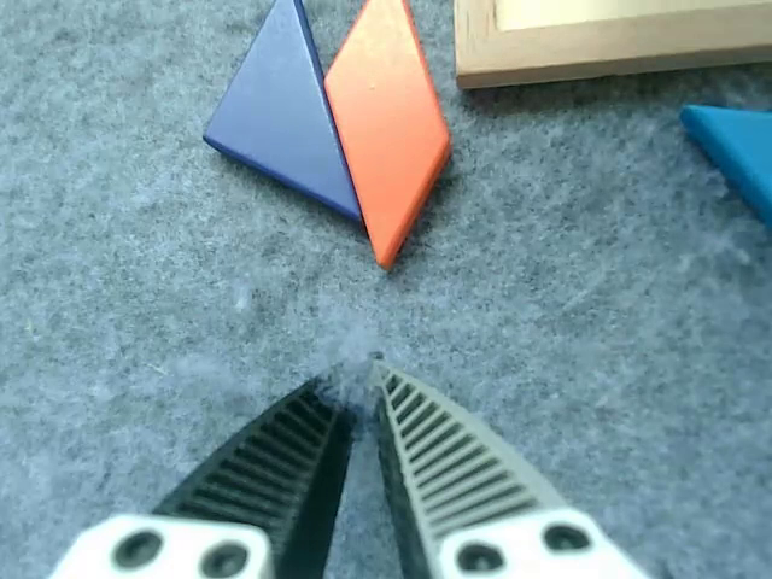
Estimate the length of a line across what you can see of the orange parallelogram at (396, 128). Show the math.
Physical span ≈ 2.5 cm
Edge pixels: (343, 145), (441, 115)
Apparent span = √((441 − 343)² + (145 − 115)²) = 102 px
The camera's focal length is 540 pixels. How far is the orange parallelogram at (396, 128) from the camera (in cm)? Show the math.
Distance = focal length × physical span ÷ apparent span = 540 × 2.5 ÷ 102 = 13.2 cm
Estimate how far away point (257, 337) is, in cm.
14.3
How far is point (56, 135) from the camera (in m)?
0.157
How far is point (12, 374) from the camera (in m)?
0.154
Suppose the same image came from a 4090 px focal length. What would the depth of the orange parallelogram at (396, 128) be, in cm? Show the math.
Distance = focal length × physical span ÷ apparent span = 4090 × 2.5 ÷ 102 = 100.2 cm
